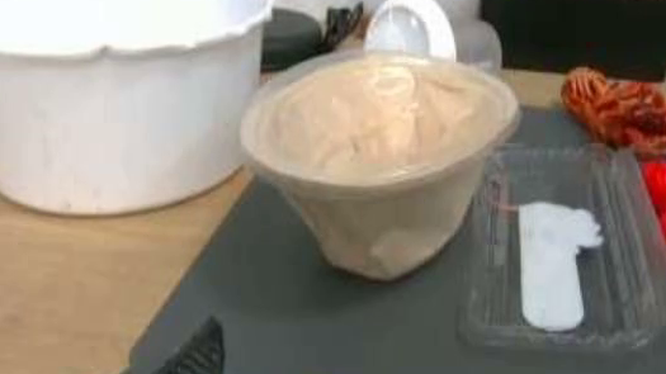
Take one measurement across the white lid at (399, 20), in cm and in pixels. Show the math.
Real span ≈ 7.0 cm
Edge pixels: (371, 17), (451, 27)
Span in the image = √((451 - 371)² + (27 - 17)²) = 81 px
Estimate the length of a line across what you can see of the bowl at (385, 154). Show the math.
Real span ≈ 13.8 cm
Edge pixels: (264, 86), (470, 202)
Span in the image = √((470 - 264)² + (202 - 86)²) = 236 px
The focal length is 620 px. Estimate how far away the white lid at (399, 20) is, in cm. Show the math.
Depth = focal length × real span / span in the image = 620 × 7.0 / 81 = 53.6 cm
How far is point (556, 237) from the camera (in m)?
0.411
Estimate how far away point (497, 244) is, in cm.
40.0
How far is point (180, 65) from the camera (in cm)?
38.6
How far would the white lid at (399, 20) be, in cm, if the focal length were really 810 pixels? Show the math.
Depth = focal length × real span / span in the image = 810 × 7.0 / 81 = 70.0 cm
